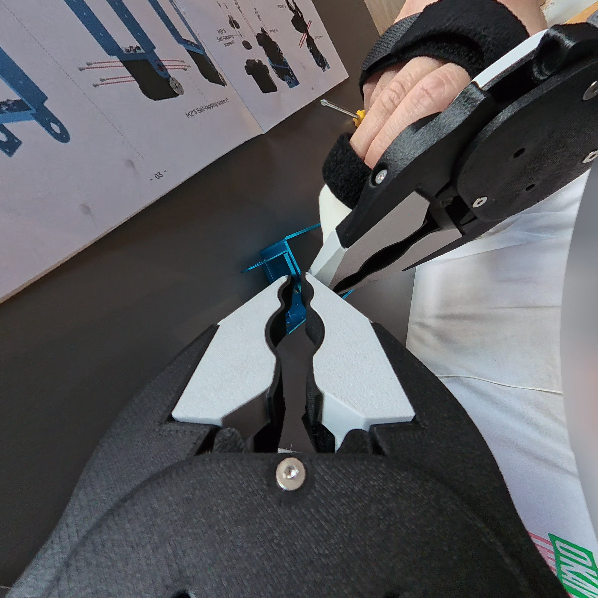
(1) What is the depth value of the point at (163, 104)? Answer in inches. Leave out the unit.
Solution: 5.0
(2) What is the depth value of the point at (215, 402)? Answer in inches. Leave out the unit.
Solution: 2.7
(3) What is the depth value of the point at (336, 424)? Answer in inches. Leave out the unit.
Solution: 2.8
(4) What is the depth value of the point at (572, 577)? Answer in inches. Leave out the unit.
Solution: 5.8
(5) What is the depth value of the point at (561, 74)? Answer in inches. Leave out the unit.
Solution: 2.9
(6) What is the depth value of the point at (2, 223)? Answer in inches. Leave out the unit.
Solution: 3.5
